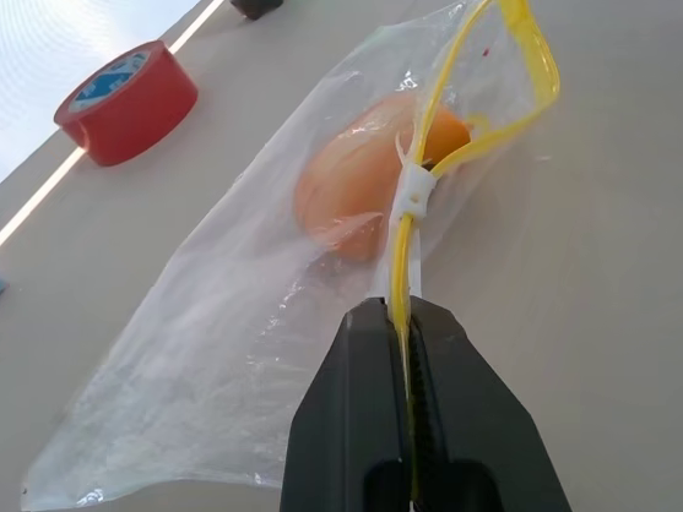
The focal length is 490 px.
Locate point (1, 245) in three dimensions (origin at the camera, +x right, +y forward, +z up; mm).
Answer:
(-273, 386, 8)

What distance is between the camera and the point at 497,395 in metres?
0.067

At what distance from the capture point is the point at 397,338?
79 millimetres

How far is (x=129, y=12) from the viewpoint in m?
0.752

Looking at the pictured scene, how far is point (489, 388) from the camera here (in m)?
0.068

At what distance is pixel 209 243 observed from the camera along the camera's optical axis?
0.771ft

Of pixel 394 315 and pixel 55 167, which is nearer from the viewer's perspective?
pixel 394 315

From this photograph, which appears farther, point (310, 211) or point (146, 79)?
point (146, 79)

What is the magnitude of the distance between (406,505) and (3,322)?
0.322m

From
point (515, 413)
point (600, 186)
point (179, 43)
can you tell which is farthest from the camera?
point (179, 43)

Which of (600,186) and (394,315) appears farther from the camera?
(600,186)

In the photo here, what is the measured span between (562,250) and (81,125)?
0.359 m

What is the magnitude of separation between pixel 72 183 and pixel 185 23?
28.5 cm

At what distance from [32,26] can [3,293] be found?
514 mm

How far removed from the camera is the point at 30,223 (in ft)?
1.284

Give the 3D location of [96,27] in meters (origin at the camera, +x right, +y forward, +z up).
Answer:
(-0.364, 0.721, 0.340)

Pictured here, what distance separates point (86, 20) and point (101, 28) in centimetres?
2.1

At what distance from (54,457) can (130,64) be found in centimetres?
32.5

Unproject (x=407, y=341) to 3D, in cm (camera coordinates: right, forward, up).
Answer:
(1.1, 8.2, -1.5)

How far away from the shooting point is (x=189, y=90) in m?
0.400

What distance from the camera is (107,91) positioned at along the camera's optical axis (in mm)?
394

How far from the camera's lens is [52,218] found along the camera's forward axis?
1.234ft

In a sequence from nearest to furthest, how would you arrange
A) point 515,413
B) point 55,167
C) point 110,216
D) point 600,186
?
1. point 515,413
2. point 600,186
3. point 110,216
4. point 55,167
